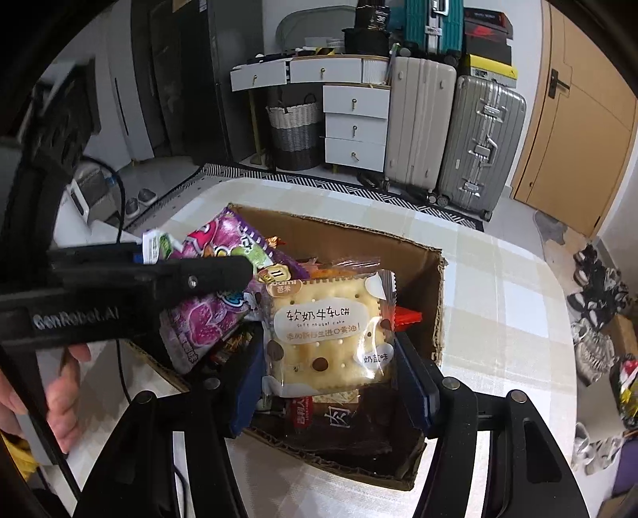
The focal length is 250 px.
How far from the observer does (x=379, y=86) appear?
1023mm

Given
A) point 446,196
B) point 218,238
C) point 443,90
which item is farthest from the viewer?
point 446,196

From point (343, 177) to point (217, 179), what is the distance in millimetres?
967

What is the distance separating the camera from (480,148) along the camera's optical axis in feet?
3.301

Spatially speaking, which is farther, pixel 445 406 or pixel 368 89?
pixel 368 89

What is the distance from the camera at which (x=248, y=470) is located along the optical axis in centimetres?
15.4

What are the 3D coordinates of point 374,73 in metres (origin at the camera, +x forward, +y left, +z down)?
(0.973, -0.236, -1.102)

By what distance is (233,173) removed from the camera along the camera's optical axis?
1686 mm

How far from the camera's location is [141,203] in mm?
1500

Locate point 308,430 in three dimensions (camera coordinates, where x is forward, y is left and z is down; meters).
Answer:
(0.107, 0.012, 0.079)

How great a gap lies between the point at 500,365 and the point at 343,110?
1477mm

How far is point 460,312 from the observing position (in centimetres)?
25.7

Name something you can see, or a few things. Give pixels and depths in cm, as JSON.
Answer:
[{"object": "box", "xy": [359, 231], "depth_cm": 19.8}, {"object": "purple bag", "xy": [207, 319], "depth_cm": 12.8}, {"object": "square nougat cracker", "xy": [327, 335], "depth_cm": 11.5}]

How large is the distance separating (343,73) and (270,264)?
1.434m

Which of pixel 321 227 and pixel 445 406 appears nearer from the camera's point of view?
pixel 445 406

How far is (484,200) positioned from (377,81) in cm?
92.3

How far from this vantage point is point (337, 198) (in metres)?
0.432

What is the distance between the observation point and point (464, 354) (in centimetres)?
22.2
